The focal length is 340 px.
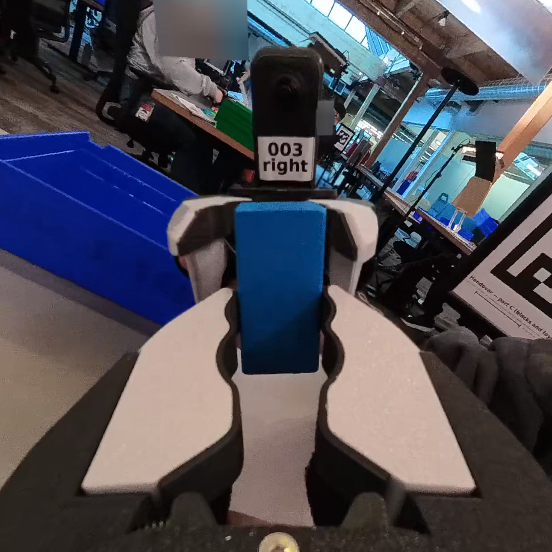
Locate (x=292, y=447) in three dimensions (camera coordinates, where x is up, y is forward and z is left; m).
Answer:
(-0.190, 0.357, -0.019)

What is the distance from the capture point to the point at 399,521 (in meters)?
0.059

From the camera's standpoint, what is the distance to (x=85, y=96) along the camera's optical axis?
3.653 meters

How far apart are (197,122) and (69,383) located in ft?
5.021

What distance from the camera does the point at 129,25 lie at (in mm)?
1990

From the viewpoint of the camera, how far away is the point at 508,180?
476.1 centimetres

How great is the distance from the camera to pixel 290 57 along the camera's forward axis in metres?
0.219

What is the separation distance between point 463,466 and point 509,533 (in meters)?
0.012

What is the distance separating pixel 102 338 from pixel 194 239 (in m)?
0.274

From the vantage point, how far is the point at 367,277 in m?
0.223

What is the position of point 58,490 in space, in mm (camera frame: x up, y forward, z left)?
(-38, 58, 38)

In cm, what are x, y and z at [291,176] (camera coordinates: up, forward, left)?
(6.9, 25.8, -1.2)

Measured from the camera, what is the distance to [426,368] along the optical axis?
0.276 feet

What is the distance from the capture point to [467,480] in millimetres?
57

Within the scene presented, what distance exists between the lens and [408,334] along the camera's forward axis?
2815 mm
